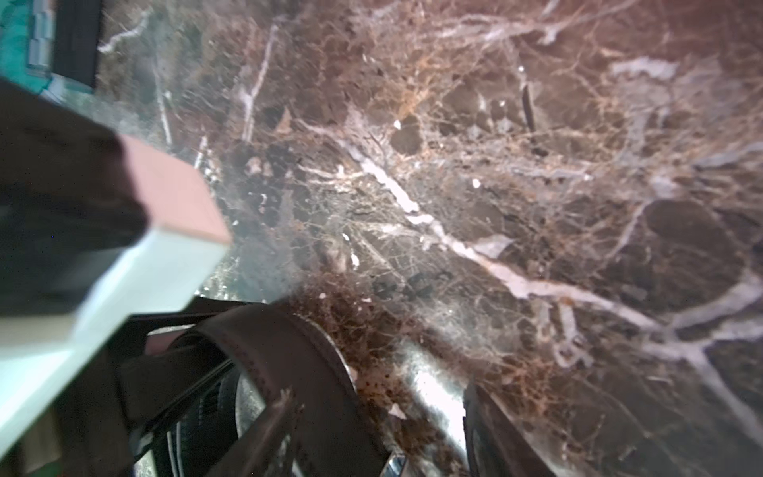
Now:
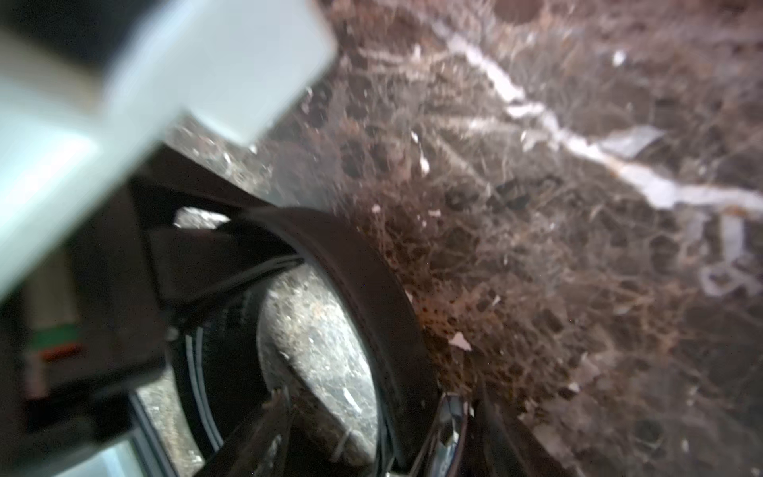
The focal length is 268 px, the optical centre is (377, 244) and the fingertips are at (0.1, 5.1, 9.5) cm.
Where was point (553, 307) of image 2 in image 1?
[460, 379]
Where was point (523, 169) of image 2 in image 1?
[424, 265]
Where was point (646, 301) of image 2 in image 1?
[522, 373]
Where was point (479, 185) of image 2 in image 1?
[396, 278]
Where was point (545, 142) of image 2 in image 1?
[436, 245]
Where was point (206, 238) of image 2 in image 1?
[170, 355]
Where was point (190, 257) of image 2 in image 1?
[155, 376]
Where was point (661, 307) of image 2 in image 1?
[532, 377]
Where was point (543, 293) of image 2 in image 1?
[452, 367]
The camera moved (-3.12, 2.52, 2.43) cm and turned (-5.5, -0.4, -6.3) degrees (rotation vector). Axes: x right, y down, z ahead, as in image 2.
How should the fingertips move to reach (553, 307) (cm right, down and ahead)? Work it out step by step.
Match in image 1: (460, 379)
Lens distortion: small
Without the rotation = (460, 379) rotated by (5.5, 0.4, 6.3) degrees = (445, 356)
Disparity in x = 445 − 553 = -108 px
Pixels from centre = 445 − 377 = 68 px
Depth = (focal length × move right − pixels from centre × move ahead) / disparity = (268 × (-3.12) − 68 × 2.43) / (-108) = (-836.16 − 165.24) / (-108) = -1001.4 / (-108) = 9.3 cm
Right of the camera ≈ 6.1 cm
Down from the camera ≈ 2.0 cm
From the fingertips = (right, down, depth) − fingertips = (6.1, 2.0, 9.3) − (0.1, 5.1, 9.5) = (6.0, -3.1, -0.2) cm
Would closing now pinch that exact spot? no
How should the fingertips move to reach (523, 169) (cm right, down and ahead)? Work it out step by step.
Match in image 1: (424, 265)
Lens distortion: small
Without the rotation = (424, 265) rotated by (5.5, 0.4, 6.3) degrees = (425, 244)
Disparity in x = 425 − 523 = -98 px
Pixels from centre = 425 − 377 = 48 px
Depth = (focal length × move right − pixels from centre × move ahead) / disparity = (268 × (-3.12) − 48 × 2.43) / (-98) = (-836.16 − 116.64) / (-98) = -952.8 / (-98) = 9.7 cm
Right of the camera = (x − centre x) × depth / focal length = (523 − 377) × 9.7 / 268 = 5.3 cm
Down from the camera = (y − centre y) × depth / focal length = (169 − 244) × 9.7 / 268 = -2.7 cm
From the fingertips = (right, down, depth) − fingertips = (5.3, -2.7, 9.7) − (0.1, 5.1, 9.5) = (5.2, -7.8, 0.2) cm
Would closing now pinch that exact spot? no
